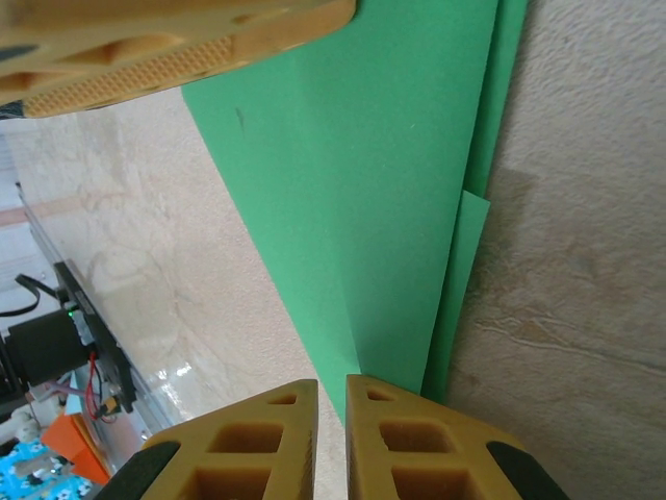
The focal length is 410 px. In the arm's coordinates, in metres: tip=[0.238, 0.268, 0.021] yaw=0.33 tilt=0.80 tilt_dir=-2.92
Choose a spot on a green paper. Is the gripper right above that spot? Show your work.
Green paper: pixel (472, 210)
Spot straight below the gripper: (361, 376)
Offset right in the image ≈ 0.024 m
Offset up in the image ≈ 0.048 m
Image right, in the arm's axes = (cos(yaw), sin(yaw)) = (cos(0.33), sin(0.33)) = (0.946, 0.324)
Image up, in the arm's axes = (-sin(yaw), cos(yaw)) = (-0.324, 0.946)
Move = offset right · image right + offset up · image up = 0.024 · (0.946, 0.324) + 0.048 · (-0.324, 0.946) = (0.007, 0.053) m
Target = tip + move = (0.238, 0.268) + (0.007, 0.053) = (0.245, 0.321) m
Length of the move = √(0.007² + 0.053²) = 0.053 m
Lined up (within 0.02 m)? 0.053 ≥ 0.02, so no
